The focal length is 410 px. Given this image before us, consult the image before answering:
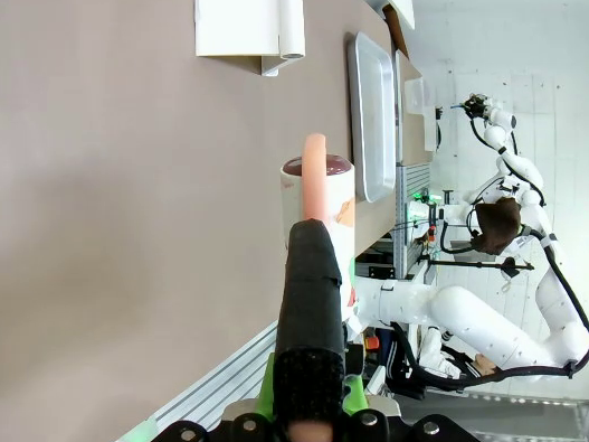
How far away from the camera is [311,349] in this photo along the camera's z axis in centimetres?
10.0

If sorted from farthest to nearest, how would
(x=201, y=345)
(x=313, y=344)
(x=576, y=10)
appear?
(x=576, y=10)
(x=201, y=345)
(x=313, y=344)

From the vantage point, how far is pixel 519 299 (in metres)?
3.38

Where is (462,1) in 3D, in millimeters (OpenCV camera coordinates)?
(1588, -2078, 3224)

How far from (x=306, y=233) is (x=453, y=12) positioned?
399.8cm

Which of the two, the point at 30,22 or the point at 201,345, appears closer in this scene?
the point at 30,22

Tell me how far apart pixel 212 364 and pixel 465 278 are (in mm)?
3623

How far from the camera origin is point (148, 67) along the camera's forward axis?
32.5 centimetres

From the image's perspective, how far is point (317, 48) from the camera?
647 mm

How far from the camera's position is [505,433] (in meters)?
3.08

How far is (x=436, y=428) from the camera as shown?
93mm

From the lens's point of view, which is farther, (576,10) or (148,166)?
(576,10)

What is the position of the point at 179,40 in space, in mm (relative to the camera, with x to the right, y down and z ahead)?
(-110, -176, 357)

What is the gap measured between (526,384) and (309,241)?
4481mm

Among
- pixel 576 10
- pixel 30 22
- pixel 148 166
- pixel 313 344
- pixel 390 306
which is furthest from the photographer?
pixel 576 10

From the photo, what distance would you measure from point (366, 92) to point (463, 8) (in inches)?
127.69

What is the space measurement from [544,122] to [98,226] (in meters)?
3.82

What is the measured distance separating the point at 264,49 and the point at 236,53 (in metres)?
0.03

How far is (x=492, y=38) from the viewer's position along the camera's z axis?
10.434ft

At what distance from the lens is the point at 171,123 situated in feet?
1.18

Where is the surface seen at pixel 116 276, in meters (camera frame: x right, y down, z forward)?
(-0.145, 0.045, 0.307)

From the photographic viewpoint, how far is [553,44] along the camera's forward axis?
2.90m

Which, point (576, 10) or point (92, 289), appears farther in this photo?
point (576, 10)
